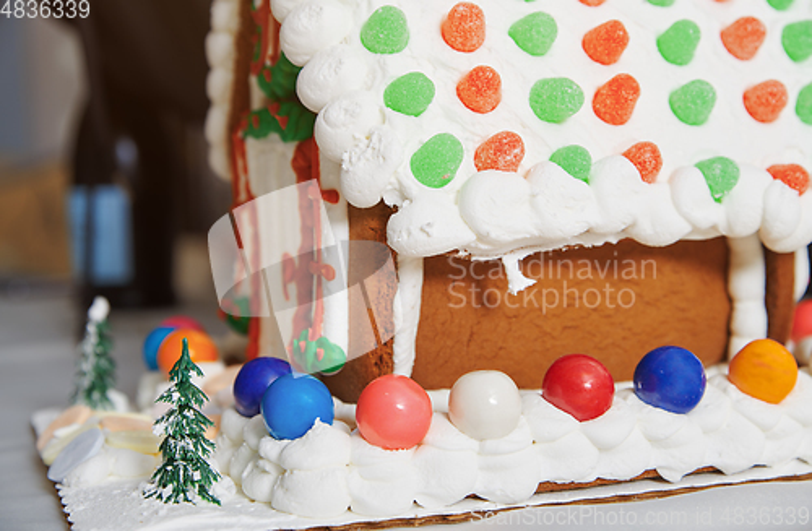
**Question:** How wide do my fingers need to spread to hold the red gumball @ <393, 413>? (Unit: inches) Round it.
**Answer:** 1 in

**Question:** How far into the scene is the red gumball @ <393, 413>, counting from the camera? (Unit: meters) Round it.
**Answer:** 0.35 m

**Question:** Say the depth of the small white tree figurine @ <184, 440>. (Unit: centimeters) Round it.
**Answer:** 36 cm

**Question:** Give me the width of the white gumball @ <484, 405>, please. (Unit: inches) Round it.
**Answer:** 1 in

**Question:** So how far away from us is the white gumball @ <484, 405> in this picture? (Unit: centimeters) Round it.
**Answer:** 35 cm

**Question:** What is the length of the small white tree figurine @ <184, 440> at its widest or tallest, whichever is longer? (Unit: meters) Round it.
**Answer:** 0.05 m

